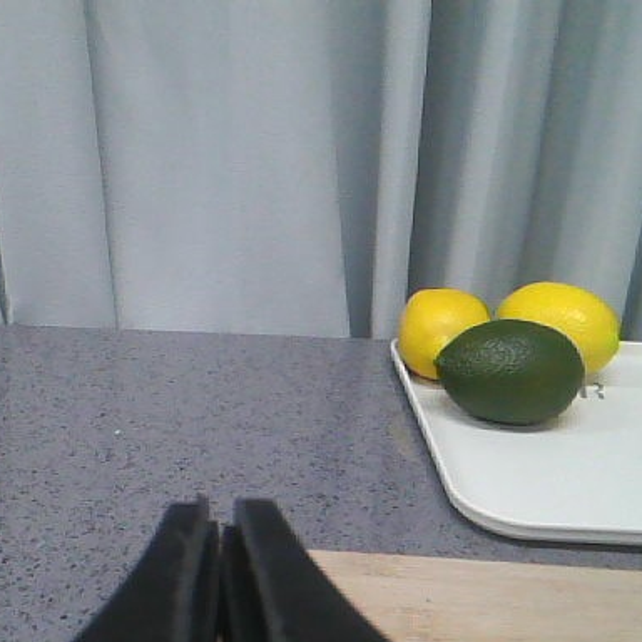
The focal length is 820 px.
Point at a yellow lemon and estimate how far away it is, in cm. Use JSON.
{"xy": [440, 313], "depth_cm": 56.1}
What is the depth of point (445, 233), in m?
0.661
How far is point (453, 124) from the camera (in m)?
0.632
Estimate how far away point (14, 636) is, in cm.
33.2
